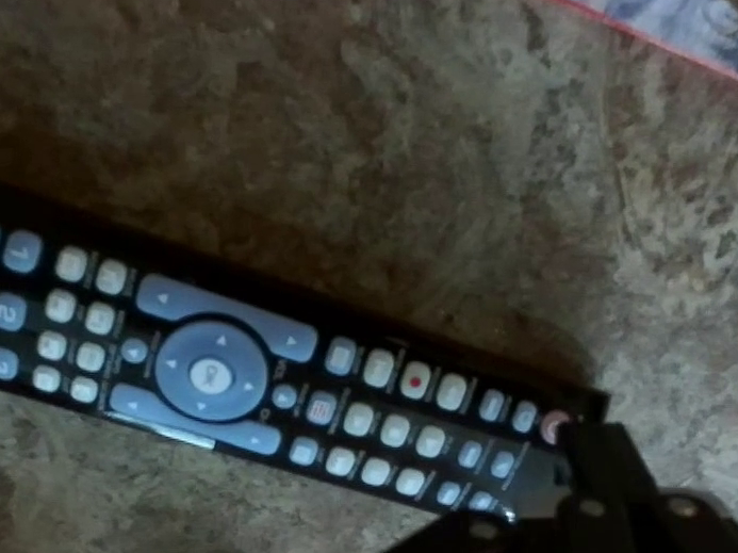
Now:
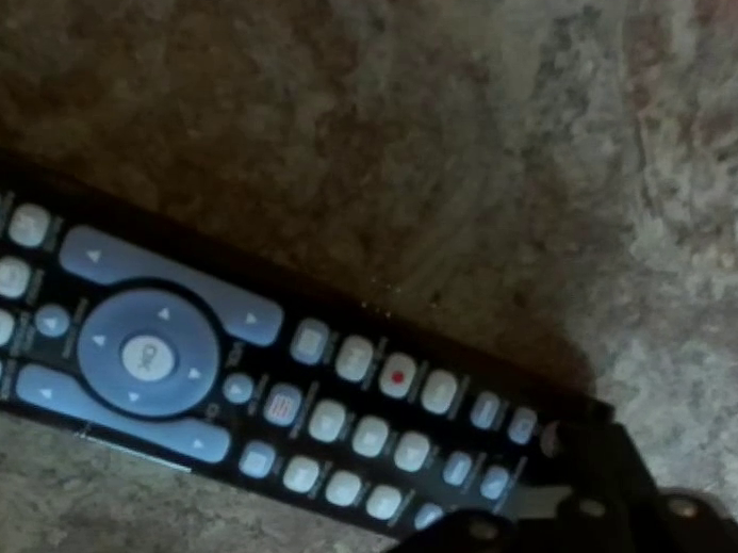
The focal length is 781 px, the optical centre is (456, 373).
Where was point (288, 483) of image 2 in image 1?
[329, 468]
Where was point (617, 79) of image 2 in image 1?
[599, 137]
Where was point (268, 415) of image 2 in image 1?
[310, 416]
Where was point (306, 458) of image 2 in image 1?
[343, 449]
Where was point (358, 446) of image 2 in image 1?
[385, 439]
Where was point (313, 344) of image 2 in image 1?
[343, 359]
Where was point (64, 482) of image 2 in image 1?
[134, 476]
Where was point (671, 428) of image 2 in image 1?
[654, 429]
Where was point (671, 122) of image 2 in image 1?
[646, 171]
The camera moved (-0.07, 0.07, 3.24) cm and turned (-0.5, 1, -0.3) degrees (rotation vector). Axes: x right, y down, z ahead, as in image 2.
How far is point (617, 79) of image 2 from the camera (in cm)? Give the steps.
Same point in image 1: (599, 137)
Lens distortion: small
Without the rotation = (599, 137) rotated by (0.5, -1, 0.3) degrees = (587, 131)
Parallax in y = 131 - 79 = 52 px
Pixels from centre = 131 - 373 = -242 px
Depth = (focal length * move down - pixels from centre * move ahead) / parallax = (781 * 0.07 - (-242) * 3.24) / 52 = (54.67 - (-784.08)) / 52 = 838.75 / 52 = 16.1 cm
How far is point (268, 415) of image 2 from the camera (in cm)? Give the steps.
Same point in image 1: (310, 416)
Lens distortion: small
Without the rotation = (310, 416) rotated by (0.5, -1, 0.3) degrees = (296, 408)
Parallax in x = 296 - 268 = 28 px
Pixels from centre = 296 - 456 = -160 px
Depth = (focal length * move right - pixels from centre * move ahead) / parallax = (781 * (-0.07) - (-160) * 3.24) / 28 = (-54.67 - (-518.4)) / 28 = 463.73 / 28 = 16.6 cm
